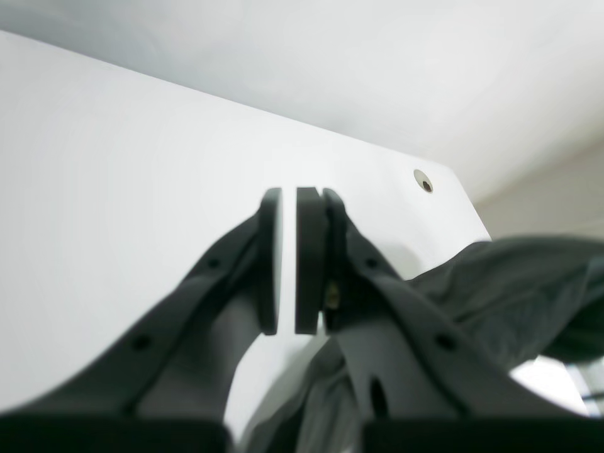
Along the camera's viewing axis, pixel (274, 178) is 18.4 in out.
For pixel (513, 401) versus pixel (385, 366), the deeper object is pixel (385, 366).
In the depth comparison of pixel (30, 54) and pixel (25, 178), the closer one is pixel (25, 178).
